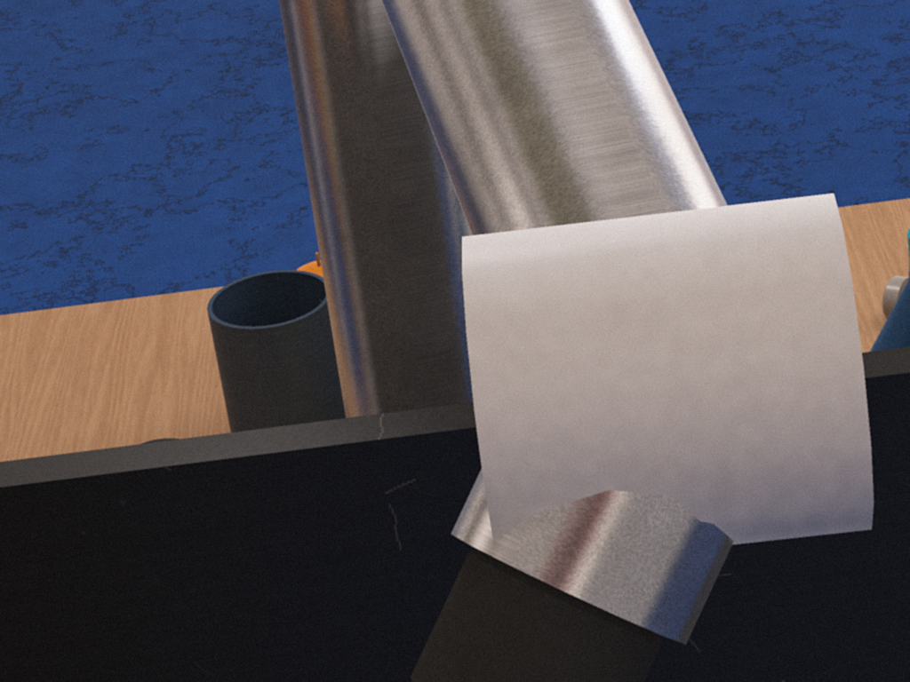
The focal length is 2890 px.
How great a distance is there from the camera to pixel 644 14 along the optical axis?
183.72 inches

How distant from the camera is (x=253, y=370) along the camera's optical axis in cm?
184.1

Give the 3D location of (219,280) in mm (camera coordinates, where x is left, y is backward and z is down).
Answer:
(327, -4006, -84)

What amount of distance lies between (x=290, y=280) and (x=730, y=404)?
1081mm

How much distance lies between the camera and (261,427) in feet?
6.11

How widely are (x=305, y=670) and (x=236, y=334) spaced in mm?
703

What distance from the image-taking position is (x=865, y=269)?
2018 millimetres

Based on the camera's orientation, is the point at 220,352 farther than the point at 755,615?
Yes

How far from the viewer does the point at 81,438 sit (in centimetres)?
195.0

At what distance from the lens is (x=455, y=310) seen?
135.4cm

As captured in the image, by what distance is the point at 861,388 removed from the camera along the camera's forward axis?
0.83 meters

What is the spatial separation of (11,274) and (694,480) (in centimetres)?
334.7

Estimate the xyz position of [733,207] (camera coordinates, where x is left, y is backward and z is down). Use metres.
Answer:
(-0.084, -0.867, -0.040)

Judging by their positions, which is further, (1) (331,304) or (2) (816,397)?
(1) (331,304)

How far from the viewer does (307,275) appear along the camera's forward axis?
6.186 ft

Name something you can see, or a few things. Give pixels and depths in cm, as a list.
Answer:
- mug (275,351): 183.2 cm

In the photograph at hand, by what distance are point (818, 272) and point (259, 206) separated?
3.40 meters

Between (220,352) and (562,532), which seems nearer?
(562,532)
